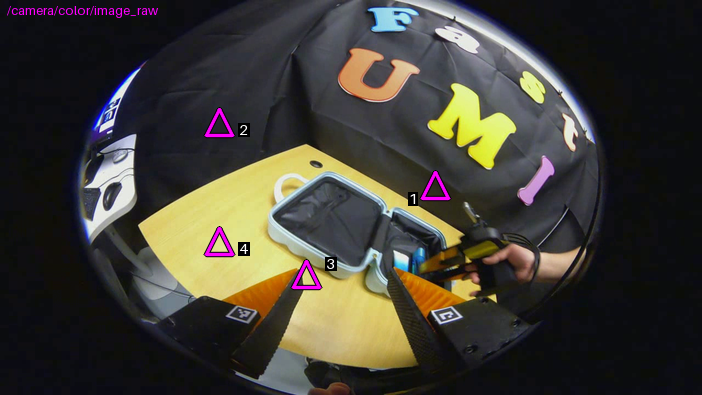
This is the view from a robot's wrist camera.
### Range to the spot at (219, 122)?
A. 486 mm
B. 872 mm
A

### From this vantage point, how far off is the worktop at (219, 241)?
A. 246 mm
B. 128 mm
A

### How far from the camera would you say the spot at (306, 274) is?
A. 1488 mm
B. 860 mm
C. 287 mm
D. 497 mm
C

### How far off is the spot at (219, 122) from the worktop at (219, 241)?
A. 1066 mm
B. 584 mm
B

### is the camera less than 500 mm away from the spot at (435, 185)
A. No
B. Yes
A

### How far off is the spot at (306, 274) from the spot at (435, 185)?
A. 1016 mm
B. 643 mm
B

